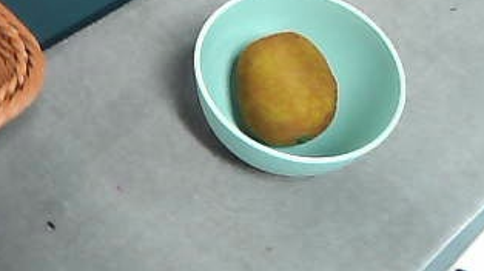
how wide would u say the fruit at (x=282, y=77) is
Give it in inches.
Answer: 2.3 inches
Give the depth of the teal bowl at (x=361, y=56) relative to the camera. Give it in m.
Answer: 0.424 metres
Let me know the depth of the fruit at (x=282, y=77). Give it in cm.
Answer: 39.8 centimetres
